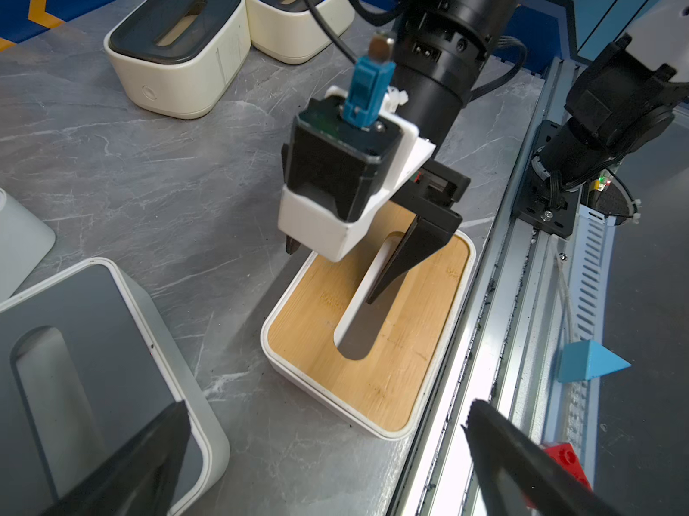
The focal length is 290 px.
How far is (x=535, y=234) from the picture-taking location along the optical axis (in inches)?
14.58

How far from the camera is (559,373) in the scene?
0.283 meters

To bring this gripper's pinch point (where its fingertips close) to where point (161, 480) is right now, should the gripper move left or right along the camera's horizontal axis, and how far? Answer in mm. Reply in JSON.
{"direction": "left", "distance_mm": 47}

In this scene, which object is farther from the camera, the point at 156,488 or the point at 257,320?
the point at 257,320

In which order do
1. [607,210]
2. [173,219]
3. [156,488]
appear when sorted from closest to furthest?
[156,488], [173,219], [607,210]

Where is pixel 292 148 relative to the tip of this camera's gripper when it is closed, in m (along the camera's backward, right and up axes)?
(-0.003, -0.014, 0.085)

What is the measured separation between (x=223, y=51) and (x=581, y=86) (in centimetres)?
41.5

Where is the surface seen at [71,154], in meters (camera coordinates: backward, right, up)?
(-0.322, -0.321, 0.115)

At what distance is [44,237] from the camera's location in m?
0.260

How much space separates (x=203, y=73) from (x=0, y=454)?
35.9 cm

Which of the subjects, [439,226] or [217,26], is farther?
[217,26]

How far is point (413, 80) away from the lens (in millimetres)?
158

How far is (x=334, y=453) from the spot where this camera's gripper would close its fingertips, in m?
0.168

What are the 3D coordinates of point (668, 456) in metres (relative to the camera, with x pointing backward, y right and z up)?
(-0.269, 0.282, -0.162)

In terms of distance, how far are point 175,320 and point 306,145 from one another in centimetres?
23.3

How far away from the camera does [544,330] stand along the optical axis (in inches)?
12.08

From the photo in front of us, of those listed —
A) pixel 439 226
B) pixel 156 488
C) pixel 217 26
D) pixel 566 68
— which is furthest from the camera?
pixel 566 68

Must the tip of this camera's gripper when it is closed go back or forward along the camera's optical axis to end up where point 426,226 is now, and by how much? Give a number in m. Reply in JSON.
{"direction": "forward", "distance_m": 0.082}

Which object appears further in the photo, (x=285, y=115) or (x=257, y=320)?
(x=285, y=115)

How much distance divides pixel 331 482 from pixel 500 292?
9.41 inches

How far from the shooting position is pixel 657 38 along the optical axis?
0.890 ft

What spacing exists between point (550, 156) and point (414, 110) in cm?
32.1

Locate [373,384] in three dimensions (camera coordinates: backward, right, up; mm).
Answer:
(-203, 19, -82)

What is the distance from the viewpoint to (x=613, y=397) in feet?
0.935

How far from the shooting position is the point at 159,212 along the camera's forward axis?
0.304 meters

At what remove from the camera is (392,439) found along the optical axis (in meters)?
0.191

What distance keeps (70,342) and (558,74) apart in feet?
2.484
